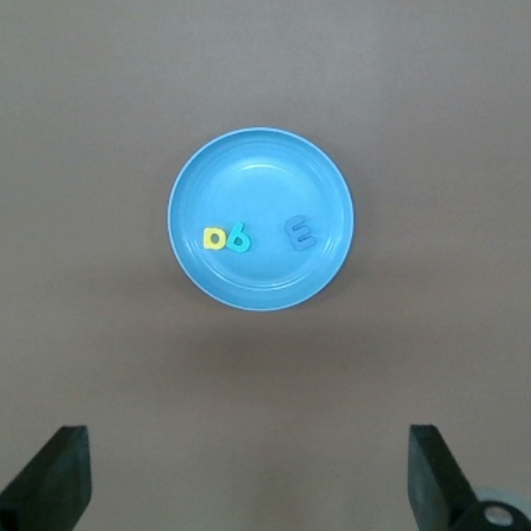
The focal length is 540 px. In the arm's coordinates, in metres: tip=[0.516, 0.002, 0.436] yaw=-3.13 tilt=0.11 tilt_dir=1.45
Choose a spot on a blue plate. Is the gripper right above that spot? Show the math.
Blue plate: at (260, 201)
Spot straight below the gripper: (281, 210)
Offset right in the image ≈ -0.023 m
Offset up in the image ≈ 0.010 m
Image right, in the arm's axes = (cos(yaw), sin(yaw)) = (cos(-3.13), sin(-3.13)) = (-1.000, -0.012)
Image up, in the arm's axes = (-sin(yaw), cos(yaw)) = (0.012, -1.000)
Move = offset right · image right + offset up · image up = -0.023 · (-1.000, -0.012) + 0.010 · (0.012, -1.000) = (0.023, -0.010) m
Goal = tip + move = (0.516, 0.002) + (0.023, -0.010) = (0.539, -0.008) m
Length of the move = √(0.023² + (-0.010)²) = 0.025 m
Lined up (within 0.02 m)? 0.025 ≥ 0.02, so no
